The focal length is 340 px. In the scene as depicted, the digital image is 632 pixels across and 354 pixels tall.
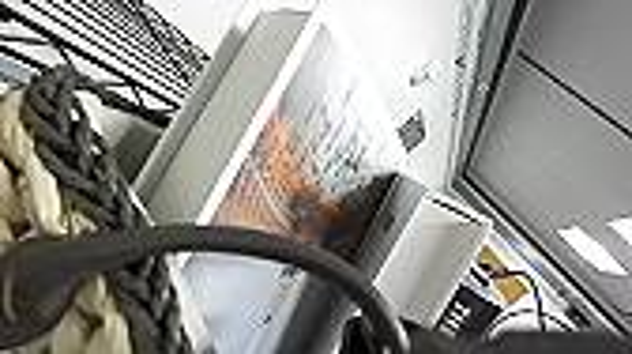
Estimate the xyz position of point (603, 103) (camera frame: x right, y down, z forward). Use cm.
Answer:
(140.6, -39.9, 161.0)

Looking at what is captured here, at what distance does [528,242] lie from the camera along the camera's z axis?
11.508 ft

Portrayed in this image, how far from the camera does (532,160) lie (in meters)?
2.542

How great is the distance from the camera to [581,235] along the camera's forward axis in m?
2.663

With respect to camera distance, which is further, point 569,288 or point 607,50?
point 569,288

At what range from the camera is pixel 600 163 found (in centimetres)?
192.4

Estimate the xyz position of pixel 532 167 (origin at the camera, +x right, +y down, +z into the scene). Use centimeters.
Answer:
(172.8, -14.8, 262.7)

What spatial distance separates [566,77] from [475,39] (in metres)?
0.633

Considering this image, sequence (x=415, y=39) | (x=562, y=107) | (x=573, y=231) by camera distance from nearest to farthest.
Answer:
(x=415, y=39) < (x=562, y=107) < (x=573, y=231)

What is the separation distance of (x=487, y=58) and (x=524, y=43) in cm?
34.1

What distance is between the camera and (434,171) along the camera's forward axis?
2.940m

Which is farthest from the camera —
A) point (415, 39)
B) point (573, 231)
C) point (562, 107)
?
point (573, 231)

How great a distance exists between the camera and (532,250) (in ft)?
11.342

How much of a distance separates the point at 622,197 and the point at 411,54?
5.556ft

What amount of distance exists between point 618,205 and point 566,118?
0.670 meters

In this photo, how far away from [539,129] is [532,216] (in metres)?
1.430

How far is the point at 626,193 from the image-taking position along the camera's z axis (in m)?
1.914

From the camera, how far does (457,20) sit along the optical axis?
1.300m

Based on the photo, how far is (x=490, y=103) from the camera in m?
2.501

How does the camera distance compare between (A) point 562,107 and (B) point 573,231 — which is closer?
(A) point 562,107

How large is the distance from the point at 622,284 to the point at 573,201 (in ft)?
3.009

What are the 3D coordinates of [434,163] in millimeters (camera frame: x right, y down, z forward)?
(1005, -185, 2755)

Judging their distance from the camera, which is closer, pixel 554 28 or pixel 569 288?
pixel 554 28
